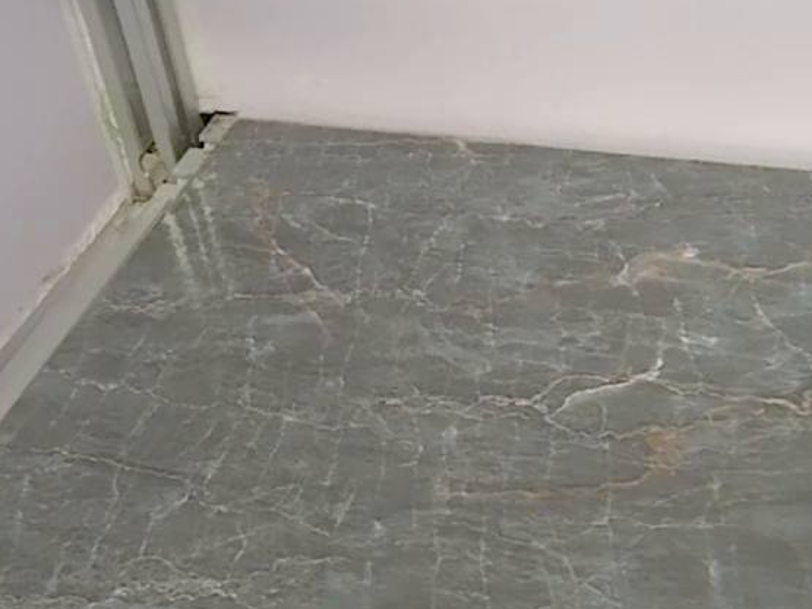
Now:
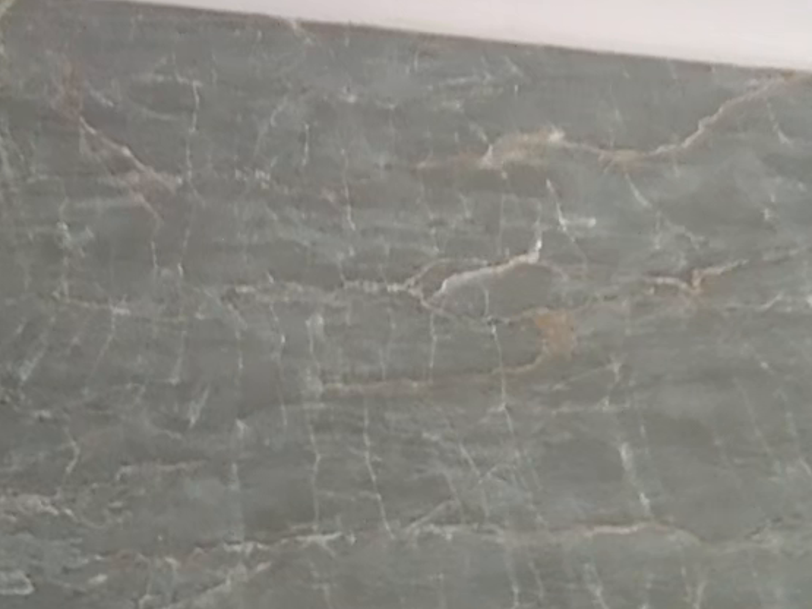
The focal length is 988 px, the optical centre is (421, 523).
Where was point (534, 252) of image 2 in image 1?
[654, 370]
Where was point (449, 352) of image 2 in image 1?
[565, 465]
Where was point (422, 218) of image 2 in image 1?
[554, 336]
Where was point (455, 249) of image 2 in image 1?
[582, 366]
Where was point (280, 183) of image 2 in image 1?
[432, 301]
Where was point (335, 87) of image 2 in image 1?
[491, 206]
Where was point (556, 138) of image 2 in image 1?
[690, 255]
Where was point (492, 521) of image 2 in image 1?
out of view
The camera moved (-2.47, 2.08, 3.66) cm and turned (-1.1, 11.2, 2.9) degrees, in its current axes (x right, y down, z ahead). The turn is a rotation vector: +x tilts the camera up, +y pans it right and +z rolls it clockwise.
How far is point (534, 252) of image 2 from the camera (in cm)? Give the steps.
Same point in image 1: (654, 370)
Lens distortion: small, but non-square pixels can throw off triangulation
Estimated depth ≈ 29.7 cm
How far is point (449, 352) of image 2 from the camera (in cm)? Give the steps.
Same point in image 1: (565, 465)
Lens distortion: small, but non-square pixels can throw off triangulation
Estimated depth ≈ 26.9 cm
